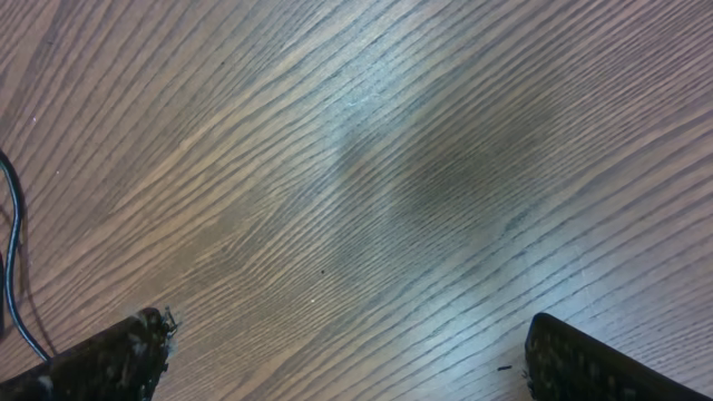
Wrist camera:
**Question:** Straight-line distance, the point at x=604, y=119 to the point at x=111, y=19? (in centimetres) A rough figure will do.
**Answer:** About 30cm apart.

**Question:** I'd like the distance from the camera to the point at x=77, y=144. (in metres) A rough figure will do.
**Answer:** 0.26m or so.

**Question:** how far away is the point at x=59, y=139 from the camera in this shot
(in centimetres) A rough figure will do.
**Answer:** Estimated at 26cm.

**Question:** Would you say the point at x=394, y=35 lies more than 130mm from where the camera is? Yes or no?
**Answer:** Yes.

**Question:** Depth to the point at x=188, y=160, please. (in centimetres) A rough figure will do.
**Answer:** I'd say 25cm.

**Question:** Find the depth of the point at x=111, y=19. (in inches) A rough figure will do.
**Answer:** 9in.

